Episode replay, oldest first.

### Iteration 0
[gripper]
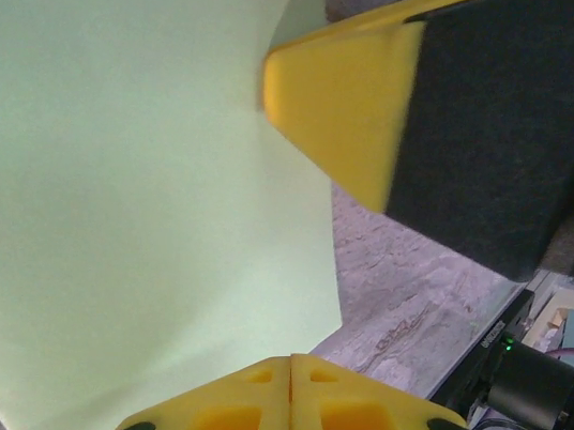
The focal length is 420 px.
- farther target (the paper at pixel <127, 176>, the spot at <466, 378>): The spot at <466, 378>
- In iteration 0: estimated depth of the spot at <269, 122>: 10.4 cm

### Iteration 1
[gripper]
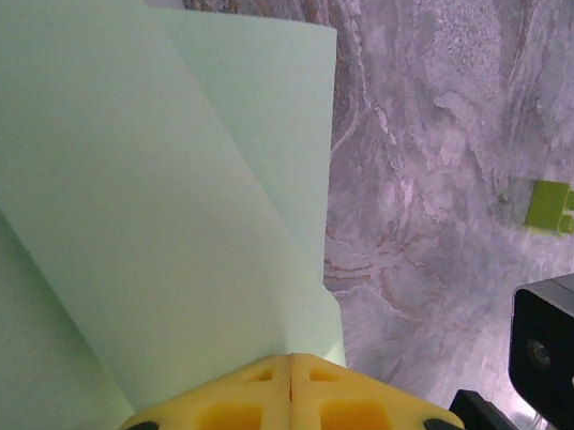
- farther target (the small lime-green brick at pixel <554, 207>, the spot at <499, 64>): The small lime-green brick at pixel <554, 207>
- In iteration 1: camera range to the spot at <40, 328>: 6.1 cm
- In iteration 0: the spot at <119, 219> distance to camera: 8.3 cm
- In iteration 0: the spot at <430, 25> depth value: 6.6 cm
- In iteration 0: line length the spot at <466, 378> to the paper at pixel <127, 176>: 31.6 cm
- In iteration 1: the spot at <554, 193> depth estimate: 27.1 cm
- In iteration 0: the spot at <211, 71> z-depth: 8.8 cm
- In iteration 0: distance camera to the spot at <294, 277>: 13.1 cm
